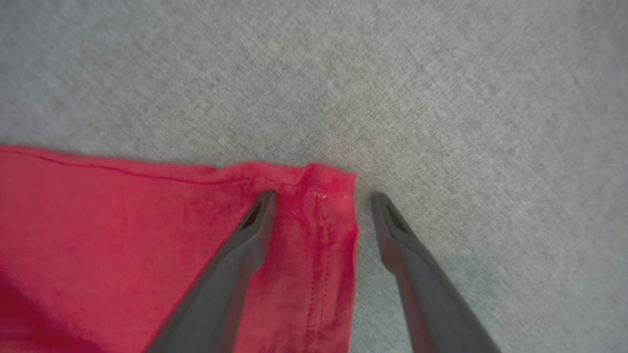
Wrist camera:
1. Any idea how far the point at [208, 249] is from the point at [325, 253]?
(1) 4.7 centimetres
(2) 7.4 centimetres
1
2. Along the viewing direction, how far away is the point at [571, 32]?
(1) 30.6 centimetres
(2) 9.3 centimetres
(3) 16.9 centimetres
2
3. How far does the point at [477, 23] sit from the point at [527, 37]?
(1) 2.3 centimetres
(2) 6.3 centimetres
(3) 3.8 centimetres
1
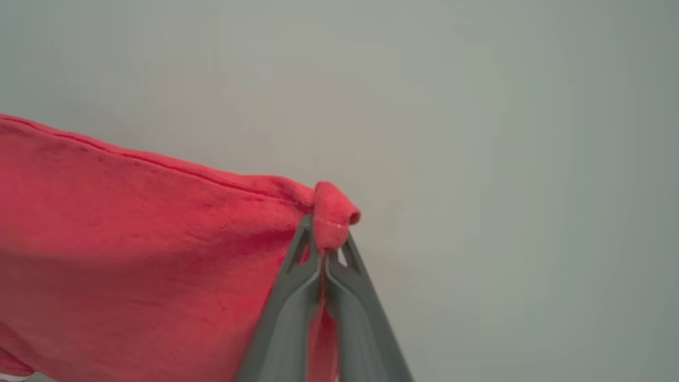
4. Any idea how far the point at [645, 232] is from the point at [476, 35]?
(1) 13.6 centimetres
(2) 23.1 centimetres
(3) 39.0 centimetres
2
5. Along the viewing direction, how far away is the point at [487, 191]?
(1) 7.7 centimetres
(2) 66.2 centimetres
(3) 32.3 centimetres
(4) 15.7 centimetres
3
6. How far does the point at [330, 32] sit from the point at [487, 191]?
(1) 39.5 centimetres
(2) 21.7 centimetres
2
